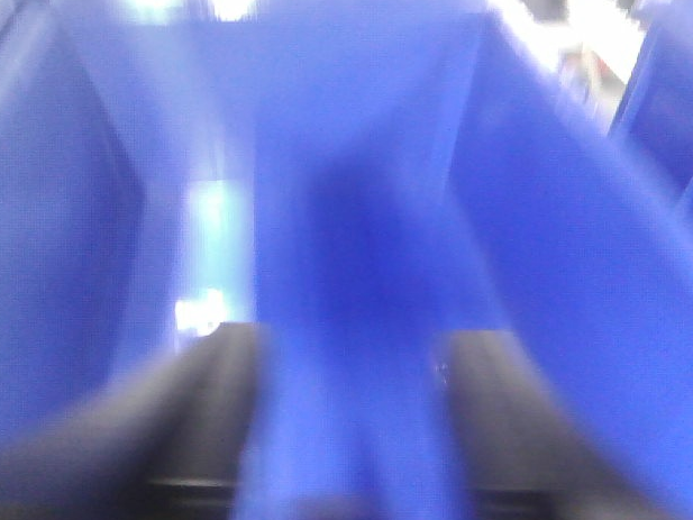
Farther one, point (x=557, y=220) or point (x=243, y=36)? Answer: Point (x=243, y=36) is more distant.
Is point (x=359, y=53) less than 670 millimetres from the camera? Yes or no? Answer: yes
Going by depth from the camera, is point (x=605, y=142) the nearer one relative to point (x=100, y=490)? Yes or no? Answer: no
Let me know the depth of point (x=10, y=319). Answer: Point (x=10, y=319) sits about 290 millimetres away.
Now find how far point (x=359, y=53) is from point (x=243, y=36). Answer: Around 91 millimetres.
